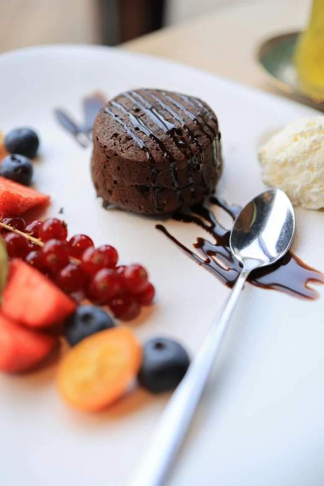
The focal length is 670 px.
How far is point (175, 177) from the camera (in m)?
0.283
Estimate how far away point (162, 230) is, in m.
0.291
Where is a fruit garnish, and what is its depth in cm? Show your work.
Pixel: (99, 369)
Edge pixels: (65, 401), (135, 336)
Span in pixels = sqrt((135 - 65)^2 + (401 - 336)^2) = 96 px
Actual span ≈ 3.1 cm
Depth = focal length * actual span / span in pixels = 670 * 3.1 / 96 = 21.6 cm
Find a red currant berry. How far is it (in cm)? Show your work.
Pixel: (105, 285)
Edge pixels: (98, 298), (113, 270)
Span in pixels = sqrt((113 - 98)^2 + (298 - 270)^2) = 32 px
Actual span ≈ 1.2 cm
Depth = focal length * actual span / span in pixels = 670 * 1.2 / 32 = 25.1 cm
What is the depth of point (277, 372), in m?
0.234
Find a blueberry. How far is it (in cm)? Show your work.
Pixel: (162, 365)
Edge pixels: (153, 392), (171, 339)
Span in pixels = sqrt((171 - 153)^2 + (392 - 339)^2) = 56 px
Actual span ≈ 1.9 cm
Depth = focal length * actual span / span in pixels = 670 * 1.9 / 56 = 22.7 cm
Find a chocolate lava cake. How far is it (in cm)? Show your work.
Pixel: (156, 151)
Edge pixels: (91, 164), (219, 140)
Span in pixels = sqrt((219 - 91)^2 + (164 - 140)^2) = 130 px
Actual span ≈ 5.6 cm
Depth = focal length * actual span / span in pixels = 670 * 5.6 / 130 = 28.9 cm
